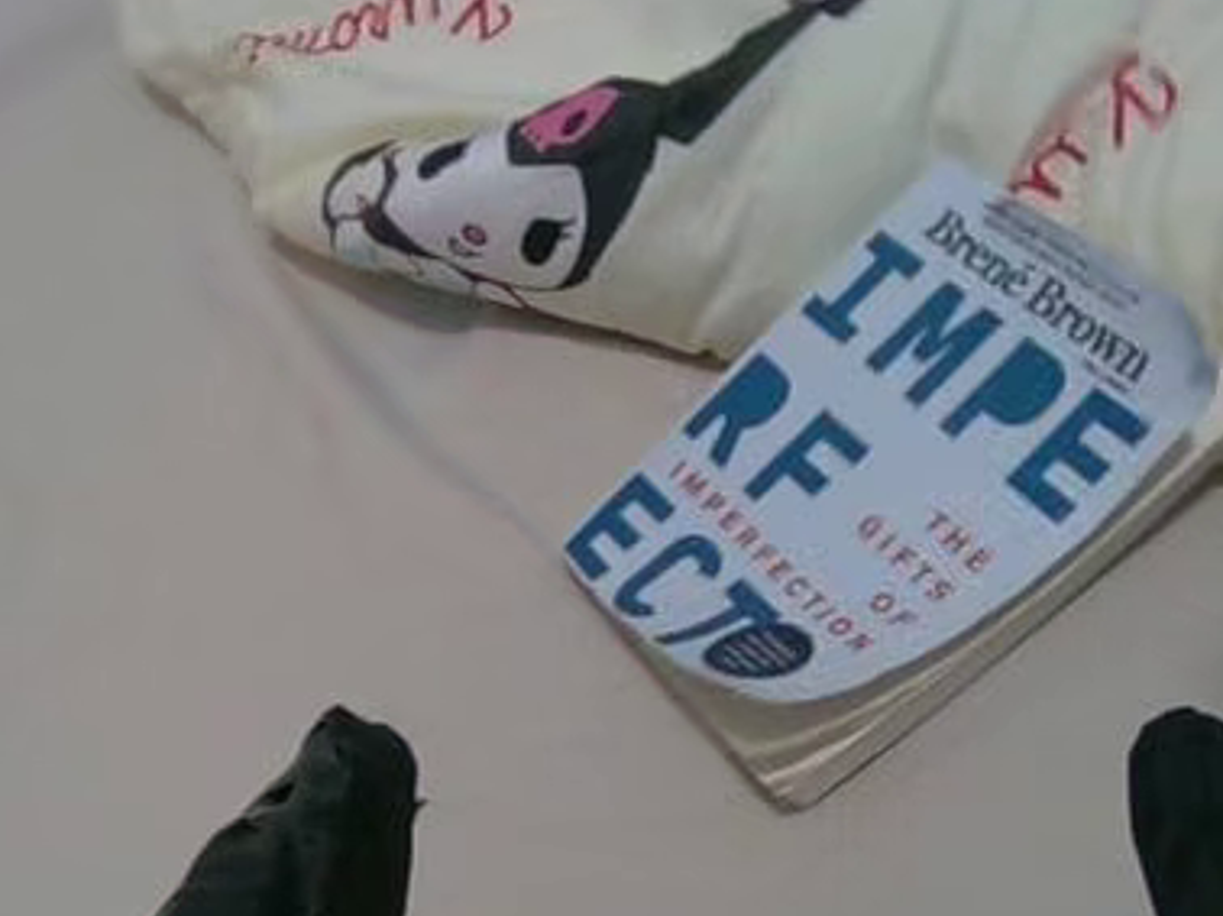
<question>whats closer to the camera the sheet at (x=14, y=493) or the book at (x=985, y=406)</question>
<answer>book</answer>
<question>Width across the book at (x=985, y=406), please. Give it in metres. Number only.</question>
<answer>0.196</answer>
